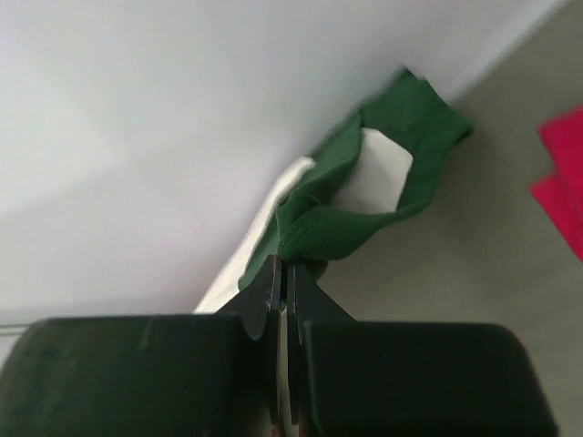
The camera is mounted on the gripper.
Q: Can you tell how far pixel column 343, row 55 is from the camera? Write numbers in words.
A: four hundred thirty-eight millimetres
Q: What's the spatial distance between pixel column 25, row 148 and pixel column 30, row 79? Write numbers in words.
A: one hundred ten millimetres
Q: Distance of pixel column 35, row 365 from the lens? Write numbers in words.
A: thirty-two millimetres
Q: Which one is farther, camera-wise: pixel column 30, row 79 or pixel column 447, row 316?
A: pixel column 447, row 316
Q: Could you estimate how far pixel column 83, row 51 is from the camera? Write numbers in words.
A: three hundred sixty-two millimetres
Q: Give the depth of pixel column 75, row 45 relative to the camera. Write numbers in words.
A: three hundred fifty-four millimetres
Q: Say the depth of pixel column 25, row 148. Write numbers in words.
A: four hundred forty-four millimetres
